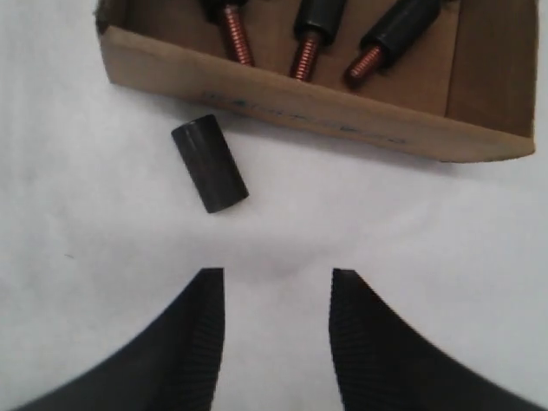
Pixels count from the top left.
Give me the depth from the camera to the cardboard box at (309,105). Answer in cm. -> Depth: 14.1 cm.
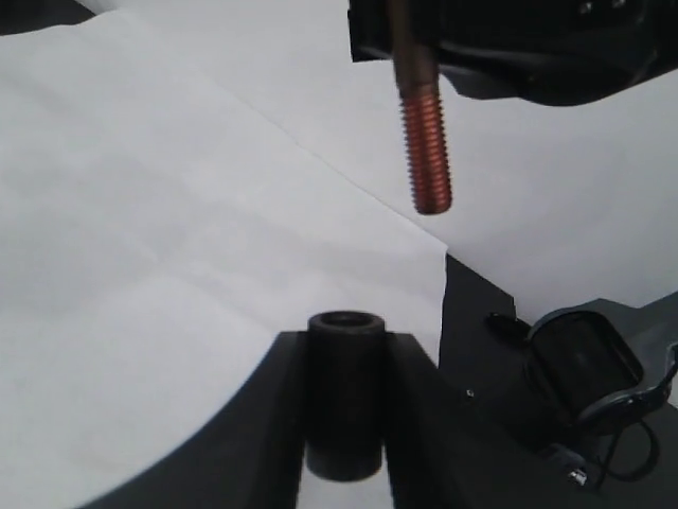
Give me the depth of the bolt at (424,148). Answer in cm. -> Depth: 16.1 cm.
